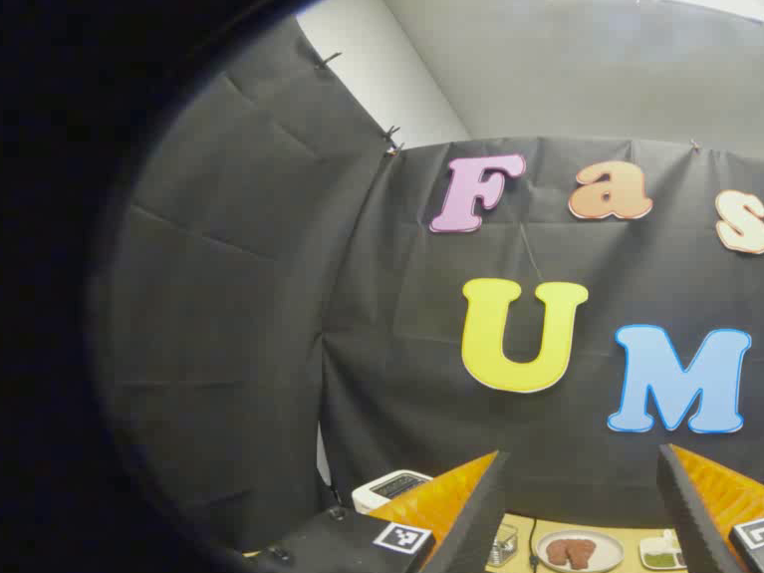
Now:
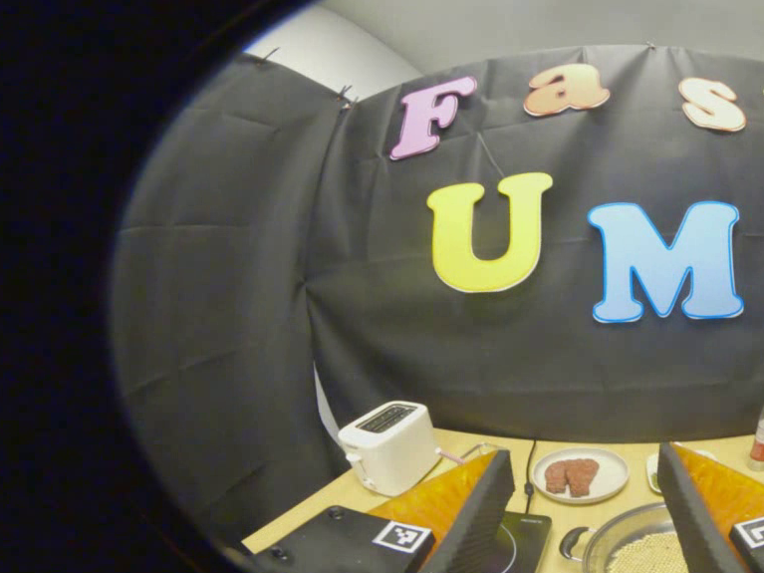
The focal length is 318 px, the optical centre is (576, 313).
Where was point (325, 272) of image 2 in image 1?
[346, 330]
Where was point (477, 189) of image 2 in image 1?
[514, 289]
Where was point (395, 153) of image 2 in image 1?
[436, 225]
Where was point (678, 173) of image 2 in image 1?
[703, 296]
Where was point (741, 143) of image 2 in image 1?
[763, 265]
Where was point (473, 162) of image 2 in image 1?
[513, 257]
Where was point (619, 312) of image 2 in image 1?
[631, 423]
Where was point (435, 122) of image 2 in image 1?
[480, 200]
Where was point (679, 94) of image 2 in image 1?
[715, 210]
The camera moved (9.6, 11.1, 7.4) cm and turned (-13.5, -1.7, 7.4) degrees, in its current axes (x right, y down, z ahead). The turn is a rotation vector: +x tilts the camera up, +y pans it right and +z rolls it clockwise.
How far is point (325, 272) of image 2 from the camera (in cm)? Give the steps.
In image 1: (346, 330)
Lens distortion: too large to triangulate
Depth ≈ 81.2 cm
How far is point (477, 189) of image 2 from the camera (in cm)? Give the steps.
In image 1: (514, 289)
Lens distortion: too large to triangulate
Depth ≈ 75.2 cm
